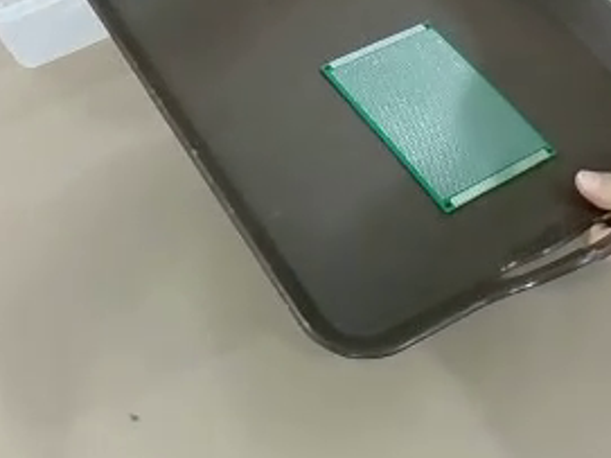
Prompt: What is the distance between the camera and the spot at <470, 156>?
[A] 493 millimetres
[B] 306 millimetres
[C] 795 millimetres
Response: A

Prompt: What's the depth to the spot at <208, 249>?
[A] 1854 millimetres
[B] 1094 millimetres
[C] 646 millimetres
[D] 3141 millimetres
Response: C

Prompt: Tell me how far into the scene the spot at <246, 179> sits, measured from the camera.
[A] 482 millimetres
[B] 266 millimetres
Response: A

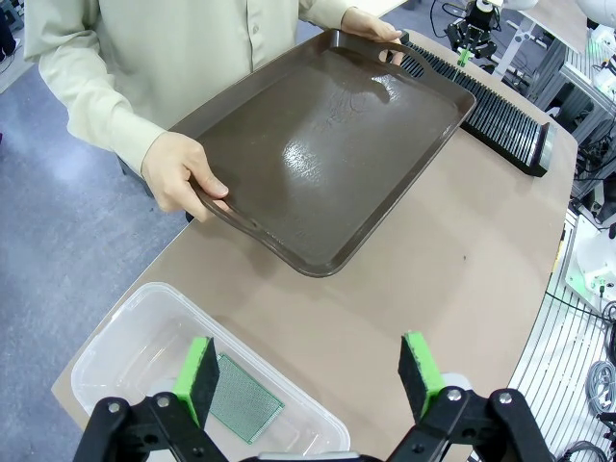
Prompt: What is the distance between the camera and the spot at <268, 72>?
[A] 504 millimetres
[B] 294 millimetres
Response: A

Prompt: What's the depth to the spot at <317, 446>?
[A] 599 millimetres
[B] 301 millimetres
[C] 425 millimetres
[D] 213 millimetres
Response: C

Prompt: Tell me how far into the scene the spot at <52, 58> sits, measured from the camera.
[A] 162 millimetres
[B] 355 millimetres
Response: B

